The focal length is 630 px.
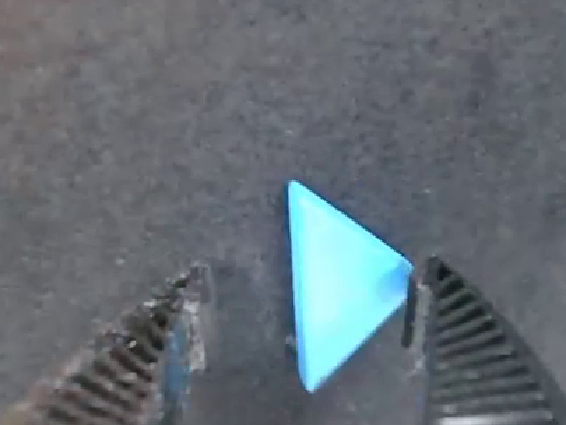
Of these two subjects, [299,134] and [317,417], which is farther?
[317,417]

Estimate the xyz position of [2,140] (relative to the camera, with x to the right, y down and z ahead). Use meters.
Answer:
(-0.047, -0.012, 0.105)

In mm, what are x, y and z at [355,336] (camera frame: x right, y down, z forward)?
(15, 25, 130)

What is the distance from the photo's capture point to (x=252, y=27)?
0.106 metres

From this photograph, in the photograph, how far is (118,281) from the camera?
123 mm

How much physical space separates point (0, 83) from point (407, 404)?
116 mm

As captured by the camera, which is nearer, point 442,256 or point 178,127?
point 178,127

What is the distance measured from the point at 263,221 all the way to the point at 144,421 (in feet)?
0.155

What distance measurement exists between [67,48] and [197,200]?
3.5 cm

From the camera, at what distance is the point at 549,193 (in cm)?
13.8

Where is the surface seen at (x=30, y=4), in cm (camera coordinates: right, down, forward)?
(-3.9, -3.2, 9.6)

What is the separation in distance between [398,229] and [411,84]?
3.1cm

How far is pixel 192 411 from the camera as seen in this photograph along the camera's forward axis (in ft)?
0.466

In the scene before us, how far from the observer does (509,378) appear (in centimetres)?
9.5

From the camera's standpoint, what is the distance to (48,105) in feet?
0.341

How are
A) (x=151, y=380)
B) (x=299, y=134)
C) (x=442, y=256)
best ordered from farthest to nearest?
1. (x=442, y=256)
2. (x=299, y=134)
3. (x=151, y=380)

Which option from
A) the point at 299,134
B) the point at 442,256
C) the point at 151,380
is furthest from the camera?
the point at 442,256

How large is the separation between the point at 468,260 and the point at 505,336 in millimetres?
40

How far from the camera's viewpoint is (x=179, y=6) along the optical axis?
102mm

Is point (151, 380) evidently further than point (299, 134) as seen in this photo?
No

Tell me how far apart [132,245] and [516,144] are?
79mm

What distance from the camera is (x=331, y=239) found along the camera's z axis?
12.3 centimetres

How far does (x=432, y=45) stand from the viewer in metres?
0.115
